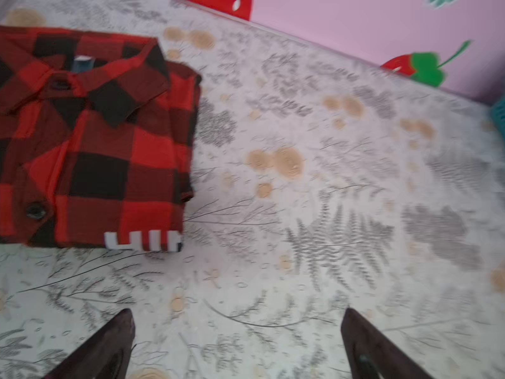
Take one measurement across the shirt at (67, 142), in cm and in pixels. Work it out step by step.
Real size ≈ 20.8 cm
Opposite edges: (60, 246), (75, 30)
Apparent size = √((75 − 60)² + (246 − 30)²) = 217 px
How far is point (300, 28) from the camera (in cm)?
37.3
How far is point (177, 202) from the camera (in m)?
0.194
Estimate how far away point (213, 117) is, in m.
0.278
